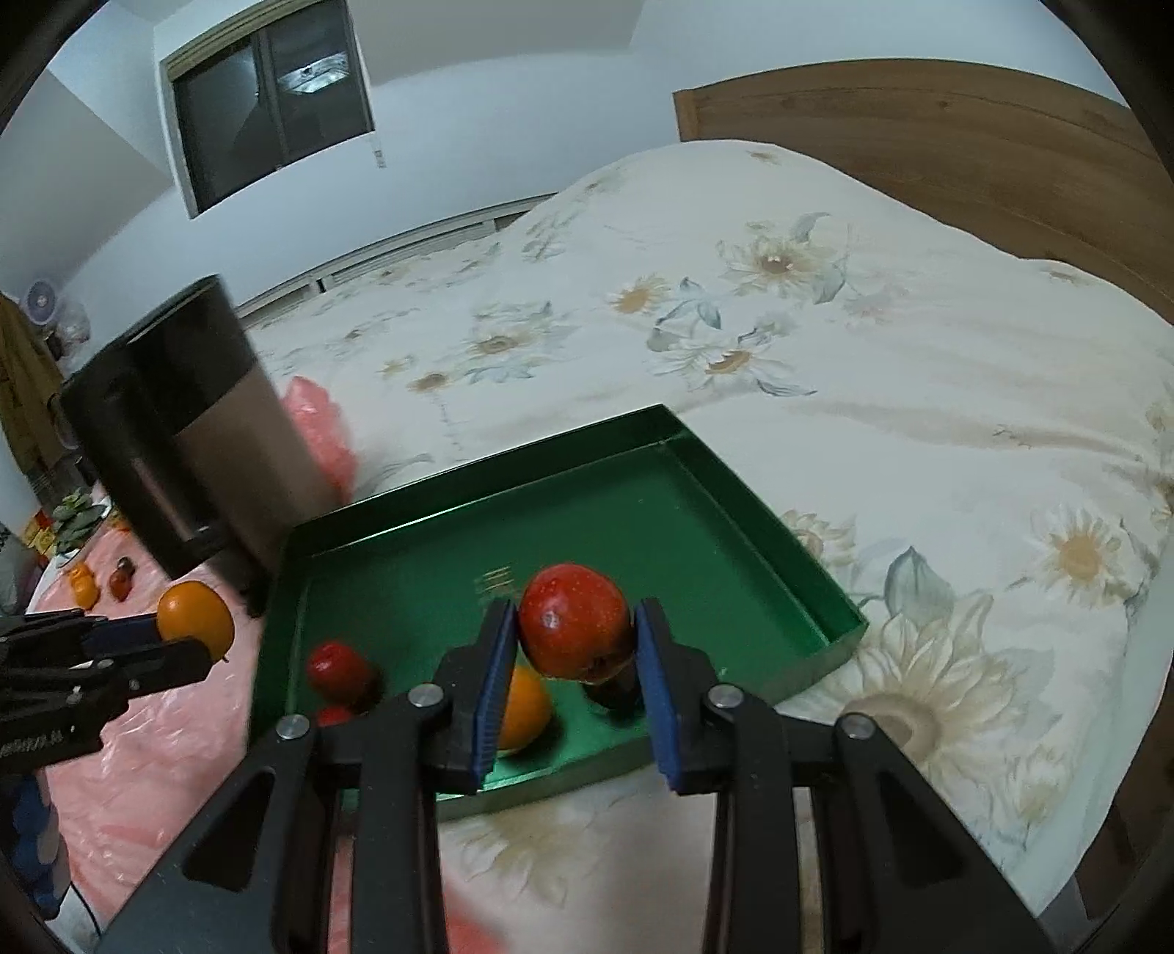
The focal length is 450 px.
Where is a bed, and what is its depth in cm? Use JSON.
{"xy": [807, 352], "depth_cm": 38.1}
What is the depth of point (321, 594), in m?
0.275
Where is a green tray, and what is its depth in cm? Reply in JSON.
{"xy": [763, 514], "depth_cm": 23.0}
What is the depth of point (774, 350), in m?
0.396
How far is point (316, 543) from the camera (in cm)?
30.2
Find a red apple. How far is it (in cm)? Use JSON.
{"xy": [574, 621], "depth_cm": 10.2}
